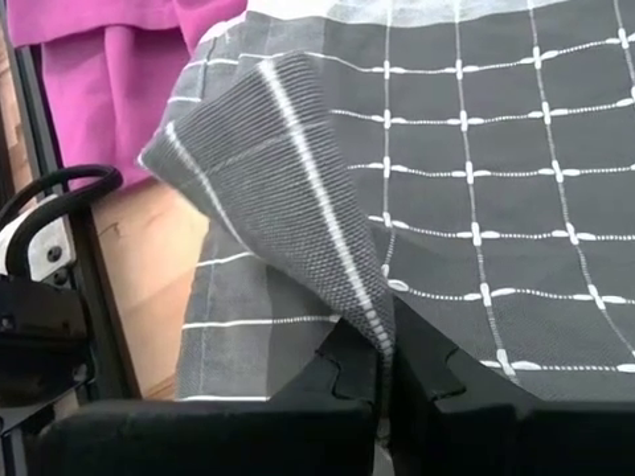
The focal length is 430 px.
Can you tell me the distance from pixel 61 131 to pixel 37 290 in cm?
12.8

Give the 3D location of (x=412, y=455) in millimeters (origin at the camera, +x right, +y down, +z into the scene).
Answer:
(16, 36, 69)

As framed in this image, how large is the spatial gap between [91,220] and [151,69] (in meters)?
0.101

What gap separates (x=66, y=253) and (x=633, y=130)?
0.278 meters

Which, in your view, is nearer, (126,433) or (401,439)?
(126,433)

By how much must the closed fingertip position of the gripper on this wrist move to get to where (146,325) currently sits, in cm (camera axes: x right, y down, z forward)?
(-10.5, 2.7, 12.2)

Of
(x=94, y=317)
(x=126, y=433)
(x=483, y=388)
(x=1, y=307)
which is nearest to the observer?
(x=126, y=433)

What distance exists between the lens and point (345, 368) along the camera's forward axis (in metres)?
0.066

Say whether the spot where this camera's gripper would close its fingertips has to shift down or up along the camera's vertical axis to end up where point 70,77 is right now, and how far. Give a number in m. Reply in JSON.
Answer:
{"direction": "up", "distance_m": 0.123}

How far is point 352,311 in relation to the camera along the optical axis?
0.088 m

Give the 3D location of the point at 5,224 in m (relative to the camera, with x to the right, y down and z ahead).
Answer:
(-0.167, -0.007, 0.233)

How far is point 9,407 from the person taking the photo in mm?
203

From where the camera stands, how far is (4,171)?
1.002 ft

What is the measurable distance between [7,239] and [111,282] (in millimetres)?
59

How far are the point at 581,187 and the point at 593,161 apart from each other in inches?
0.52

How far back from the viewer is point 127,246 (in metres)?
0.253

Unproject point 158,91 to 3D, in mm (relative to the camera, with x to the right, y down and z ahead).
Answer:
(-98, -90, 266)

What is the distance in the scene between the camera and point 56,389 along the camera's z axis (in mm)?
213

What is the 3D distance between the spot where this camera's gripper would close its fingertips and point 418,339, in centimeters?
3.3

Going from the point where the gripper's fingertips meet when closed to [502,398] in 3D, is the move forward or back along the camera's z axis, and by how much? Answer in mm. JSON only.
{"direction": "back", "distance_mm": 53}

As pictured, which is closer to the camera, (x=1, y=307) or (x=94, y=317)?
(x=1, y=307)

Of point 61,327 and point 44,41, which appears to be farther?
point 44,41

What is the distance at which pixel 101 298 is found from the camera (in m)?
0.235

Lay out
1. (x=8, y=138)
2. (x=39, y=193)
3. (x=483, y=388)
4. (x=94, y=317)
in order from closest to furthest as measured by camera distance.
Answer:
1. (x=483, y=388)
2. (x=94, y=317)
3. (x=39, y=193)
4. (x=8, y=138)

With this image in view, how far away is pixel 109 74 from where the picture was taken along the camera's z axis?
0.884ft

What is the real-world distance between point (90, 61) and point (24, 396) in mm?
202

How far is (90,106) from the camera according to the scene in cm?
26.4
